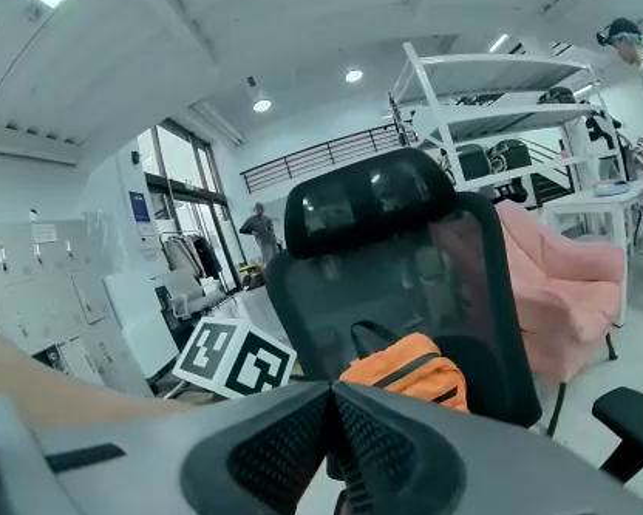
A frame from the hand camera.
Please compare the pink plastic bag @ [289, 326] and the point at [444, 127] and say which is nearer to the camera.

I can't find the pink plastic bag in this picture.

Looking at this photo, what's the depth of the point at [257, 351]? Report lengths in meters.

0.20 meters

